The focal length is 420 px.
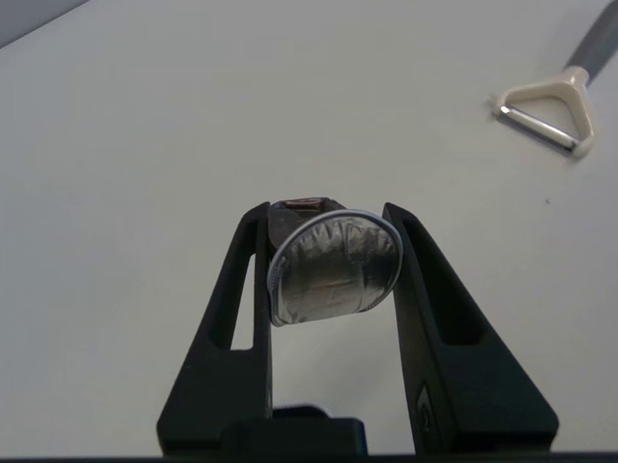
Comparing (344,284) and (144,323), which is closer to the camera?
(344,284)

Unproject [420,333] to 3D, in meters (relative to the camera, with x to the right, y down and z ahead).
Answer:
(0.022, 0.020, 0.081)

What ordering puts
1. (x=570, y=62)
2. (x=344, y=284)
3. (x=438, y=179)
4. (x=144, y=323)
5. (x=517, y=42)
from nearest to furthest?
(x=344, y=284)
(x=144, y=323)
(x=438, y=179)
(x=570, y=62)
(x=517, y=42)

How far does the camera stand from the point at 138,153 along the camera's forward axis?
289 mm

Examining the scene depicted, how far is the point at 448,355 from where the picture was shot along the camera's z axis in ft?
0.240

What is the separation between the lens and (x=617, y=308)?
0.740 ft

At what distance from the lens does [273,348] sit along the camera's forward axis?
0.224 metres

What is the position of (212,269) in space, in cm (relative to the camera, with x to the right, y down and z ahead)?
(-5.8, 2.3, 24.7)

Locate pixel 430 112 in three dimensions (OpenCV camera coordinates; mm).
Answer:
(85, -84, 294)

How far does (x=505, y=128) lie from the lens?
0.931ft

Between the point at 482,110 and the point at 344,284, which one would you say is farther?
the point at 482,110

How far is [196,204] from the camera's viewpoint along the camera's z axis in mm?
268

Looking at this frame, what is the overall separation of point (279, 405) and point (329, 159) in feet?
0.513

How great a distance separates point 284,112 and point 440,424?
26.2cm

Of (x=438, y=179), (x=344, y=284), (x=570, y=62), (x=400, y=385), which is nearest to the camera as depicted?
(x=344, y=284)

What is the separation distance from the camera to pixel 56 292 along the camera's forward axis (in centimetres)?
24.4

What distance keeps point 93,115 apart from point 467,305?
31.2 cm

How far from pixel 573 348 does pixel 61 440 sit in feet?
0.883

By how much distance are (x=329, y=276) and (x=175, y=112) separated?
251 millimetres

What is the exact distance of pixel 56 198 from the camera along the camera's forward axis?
0.274 meters

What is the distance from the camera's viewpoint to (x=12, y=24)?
33.4cm

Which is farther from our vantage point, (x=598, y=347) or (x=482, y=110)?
(x=482, y=110)

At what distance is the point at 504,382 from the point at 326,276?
44mm
